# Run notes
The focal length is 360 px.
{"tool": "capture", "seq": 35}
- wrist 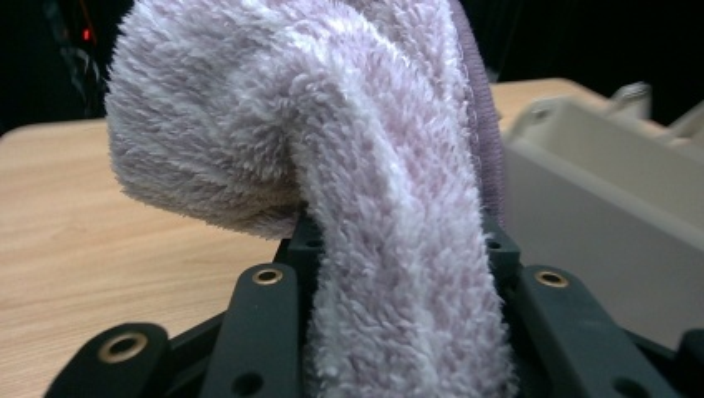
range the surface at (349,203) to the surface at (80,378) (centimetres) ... 5.1
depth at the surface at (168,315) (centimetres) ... 23.5
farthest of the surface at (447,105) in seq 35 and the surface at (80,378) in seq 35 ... surface at (447,105) in seq 35
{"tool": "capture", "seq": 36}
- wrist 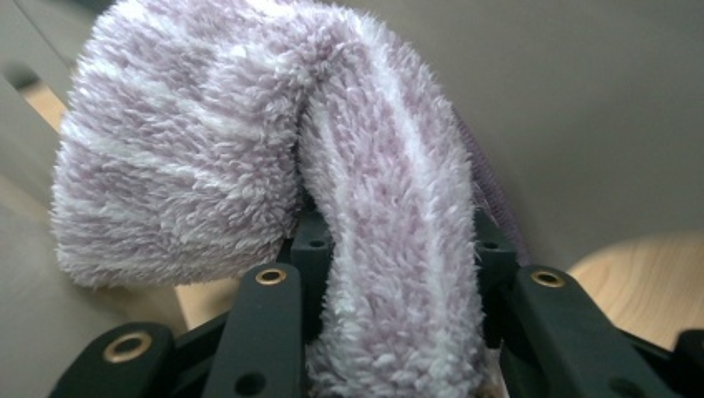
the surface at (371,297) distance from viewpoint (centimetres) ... 7.4
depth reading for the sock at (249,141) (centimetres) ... 8.9
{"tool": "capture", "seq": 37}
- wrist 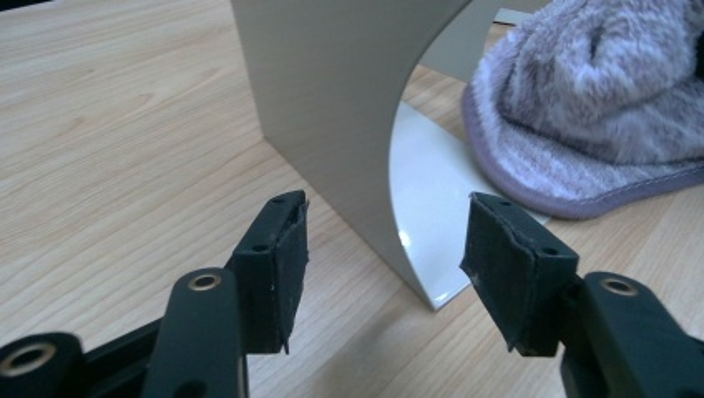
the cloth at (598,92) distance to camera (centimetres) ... 17.4
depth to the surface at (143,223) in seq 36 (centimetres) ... 9.4
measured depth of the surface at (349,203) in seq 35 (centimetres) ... 7.5
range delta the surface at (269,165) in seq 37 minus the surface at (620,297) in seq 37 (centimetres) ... 13.1
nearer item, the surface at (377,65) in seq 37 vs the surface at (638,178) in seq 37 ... surface at (377,65) in seq 37
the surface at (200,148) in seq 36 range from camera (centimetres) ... 9.0
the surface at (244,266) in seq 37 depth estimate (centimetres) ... 7.0
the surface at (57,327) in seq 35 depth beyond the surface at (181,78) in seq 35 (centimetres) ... 13.4
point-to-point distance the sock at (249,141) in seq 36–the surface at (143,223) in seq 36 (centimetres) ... 3.6
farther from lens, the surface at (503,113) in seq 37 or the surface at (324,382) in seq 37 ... surface at (503,113) in seq 37
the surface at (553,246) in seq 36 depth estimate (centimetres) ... 17.8
